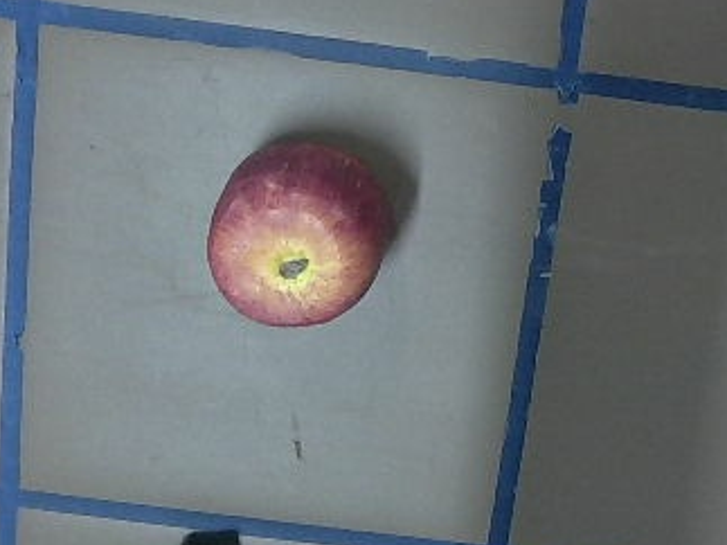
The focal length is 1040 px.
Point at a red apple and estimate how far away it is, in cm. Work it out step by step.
Pixel: (300, 230)
Edges: (261, 323), (335, 146)
Apparent size = √((335 − 261)² + (323 − 146)²) = 192 px
Actual size ≈ 8.0 cm
Distance = focal length × actual size ÷ apparent size = 1040 × 8.0 ÷ 192 = 43.3 cm
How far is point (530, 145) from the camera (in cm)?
47.2
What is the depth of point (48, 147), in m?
0.475
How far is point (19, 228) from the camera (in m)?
0.484
